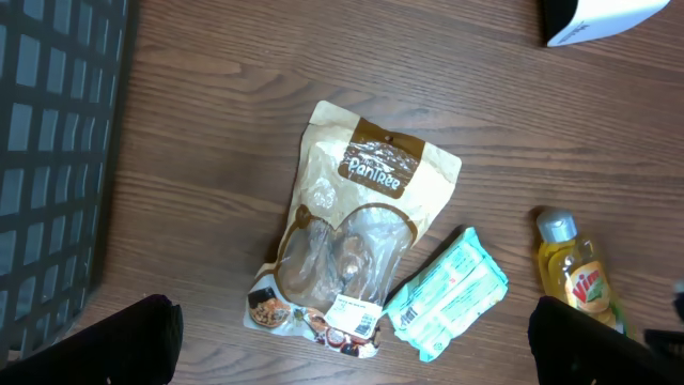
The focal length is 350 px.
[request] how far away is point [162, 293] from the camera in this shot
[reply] approx. 34.8 centimetres
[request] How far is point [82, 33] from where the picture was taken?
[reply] approx. 22.7 centimetres
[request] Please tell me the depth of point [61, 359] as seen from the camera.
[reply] approx. 6.0 centimetres
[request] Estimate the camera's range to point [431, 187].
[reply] approx. 34.2 centimetres
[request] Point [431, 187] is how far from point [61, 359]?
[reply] approx. 31.4 centimetres
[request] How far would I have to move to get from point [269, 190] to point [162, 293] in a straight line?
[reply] approx. 15.1 centimetres
